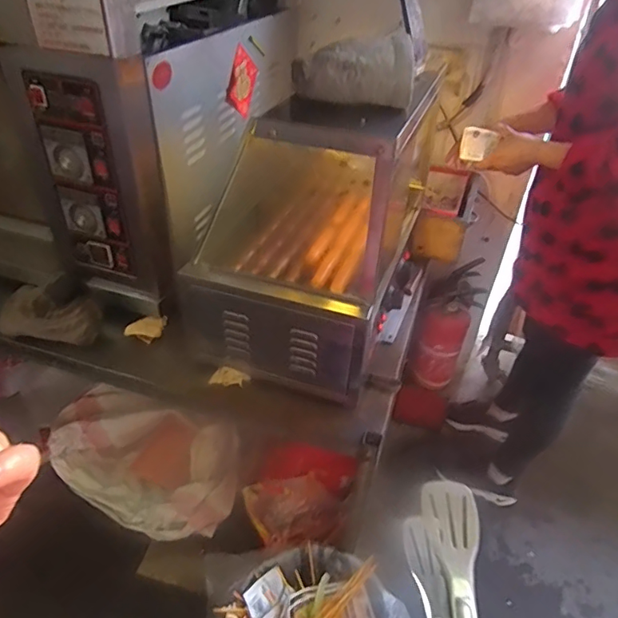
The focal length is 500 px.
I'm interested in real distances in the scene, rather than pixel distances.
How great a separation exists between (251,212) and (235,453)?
1.862 ft

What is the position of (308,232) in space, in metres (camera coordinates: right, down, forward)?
(-0.001, -0.161, 1.054)

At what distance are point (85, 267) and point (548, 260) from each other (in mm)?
996

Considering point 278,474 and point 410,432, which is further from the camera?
point 410,432

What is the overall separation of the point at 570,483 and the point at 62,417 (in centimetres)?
155.7

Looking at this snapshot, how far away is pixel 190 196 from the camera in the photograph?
1.018m

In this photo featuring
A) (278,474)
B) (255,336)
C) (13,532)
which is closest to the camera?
(255,336)

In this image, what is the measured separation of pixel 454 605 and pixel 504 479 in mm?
1227

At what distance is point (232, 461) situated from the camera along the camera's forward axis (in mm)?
1185

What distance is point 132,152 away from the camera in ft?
2.880

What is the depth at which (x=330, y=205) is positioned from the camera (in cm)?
116.3

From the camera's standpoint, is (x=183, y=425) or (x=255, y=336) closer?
(x=255, y=336)

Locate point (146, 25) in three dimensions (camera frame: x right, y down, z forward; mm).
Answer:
(-357, -622, 1099)

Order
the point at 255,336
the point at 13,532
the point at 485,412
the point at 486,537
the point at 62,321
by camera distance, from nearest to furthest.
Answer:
the point at 255,336
the point at 62,321
the point at 13,532
the point at 486,537
the point at 485,412

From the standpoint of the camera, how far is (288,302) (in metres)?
0.822

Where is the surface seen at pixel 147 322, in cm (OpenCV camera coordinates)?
(-33.2, 2.7, 102.5)

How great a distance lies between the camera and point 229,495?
1.182m

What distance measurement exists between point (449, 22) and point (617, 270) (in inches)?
34.60

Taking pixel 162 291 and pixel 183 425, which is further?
pixel 183 425

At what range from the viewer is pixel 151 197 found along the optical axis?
0.931 metres

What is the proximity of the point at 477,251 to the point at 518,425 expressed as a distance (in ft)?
1.875

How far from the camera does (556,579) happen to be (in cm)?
136.2

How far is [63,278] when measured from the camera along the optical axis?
40.30 inches
